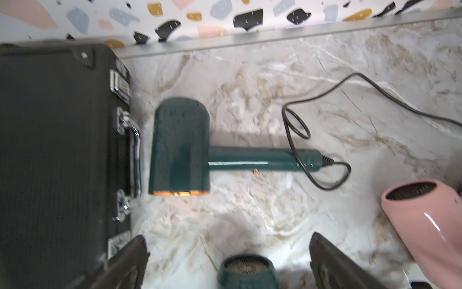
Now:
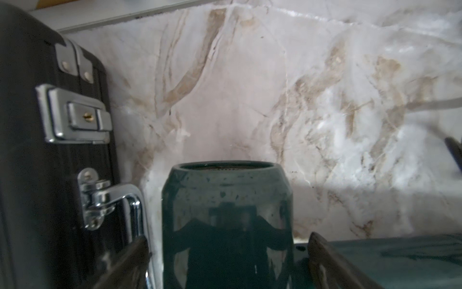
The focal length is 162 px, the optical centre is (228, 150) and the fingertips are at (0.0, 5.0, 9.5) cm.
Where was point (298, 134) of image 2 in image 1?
[223, 108]
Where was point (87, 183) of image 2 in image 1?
[120, 114]
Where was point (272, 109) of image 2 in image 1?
[210, 96]
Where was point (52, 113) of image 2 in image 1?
[114, 79]
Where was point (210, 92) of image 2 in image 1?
[180, 88]
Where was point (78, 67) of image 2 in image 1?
[121, 70]
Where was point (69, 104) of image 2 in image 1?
[119, 79]
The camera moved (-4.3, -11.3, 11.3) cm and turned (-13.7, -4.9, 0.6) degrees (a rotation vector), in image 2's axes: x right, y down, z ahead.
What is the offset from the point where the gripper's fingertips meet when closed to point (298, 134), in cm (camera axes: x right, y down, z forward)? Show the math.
In image 1: (223, 108)
Lens distortion: small
With the camera's turn undone = (223, 108) rotated by (13.7, 4.9, -0.6) degrees = (236, 63)
Shift in y = 63 − 134 = -71 px
Pixels from centre = 63 − 150 = -87 px
Depth = (focal length × move down − pixels from centre × move ahead) ÷ shift = (162 × (-11.3) − (-87) × 11.3) ÷ (-71) = (-1830.6 − (-983.1)) ÷ (-71) = -847.5 ÷ (-71) = 11.9 cm
Right of the camera ≈ 5.2 cm
Down from the camera ≈ -1.0 cm
Offset = (right, down, depth) − fingertips = (5.2, -1.0, 11.9) − (0.0, 5.0, 9.5) = (5.2, -6.0, 2.4) cm
Would the fingertips close on that exact spot? no
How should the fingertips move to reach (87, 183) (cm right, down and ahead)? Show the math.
In image 1: (120, 114)
Lens distortion: small
With the camera's turn undone = (120, 114) rotated by (13.7, 4.9, -0.6) degrees = (131, 75)
Shift in y = 75 − 183 = -108 px
Pixels from centre = 75 − 150 = -75 px
Depth = (focal length × move down − pixels from centre × move ahead) ÷ shift = (162 × (-11.3) − (-75) × 11.3) ÷ (-108) = (-1830.6 − (-847.5)) ÷ (-108) = -983.1 ÷ (-108) = 9.1 cm
Right of the camera = (x − centre x) × depth ÷ focal length = (87 − 228) × 9.1 ÷ 162 = -7.9 cm
Down from the camera = (y − centre y) × depth ÷ focal length = (183 − 150) × 9.1 ÷ 162 = 1.9 cm
Offset = (right, down, depth) − fingertips = (-7.9, 1.9, 9.1) − (0.0, 5.0, 9.5) = (-7.9, -3.1, -0.4) cm
Would the fingertips close on that exact spot? no
